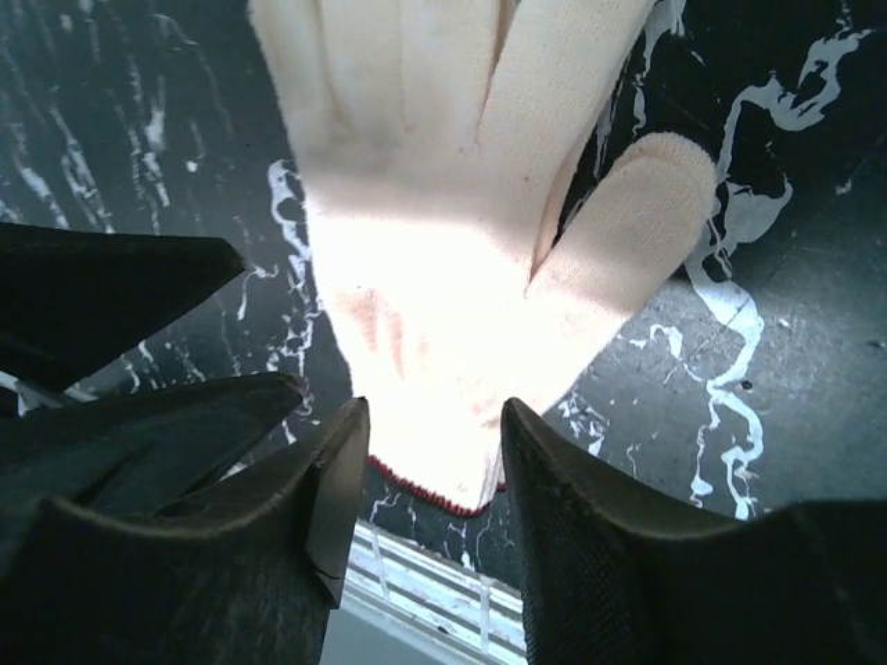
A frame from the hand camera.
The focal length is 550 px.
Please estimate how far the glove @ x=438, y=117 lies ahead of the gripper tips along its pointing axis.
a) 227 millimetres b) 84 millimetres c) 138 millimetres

b

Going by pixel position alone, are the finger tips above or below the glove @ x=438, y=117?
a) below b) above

a

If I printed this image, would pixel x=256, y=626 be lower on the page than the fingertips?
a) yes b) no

a

